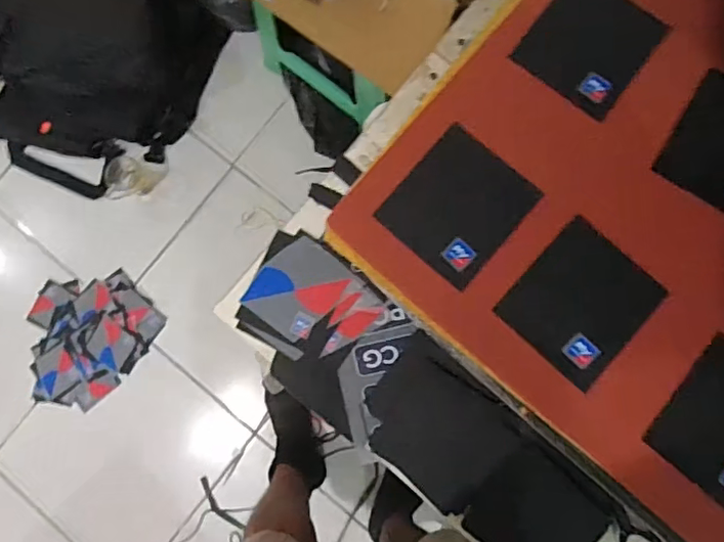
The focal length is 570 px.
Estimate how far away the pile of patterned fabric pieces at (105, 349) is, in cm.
122.3
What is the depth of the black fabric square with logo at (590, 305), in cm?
43.2
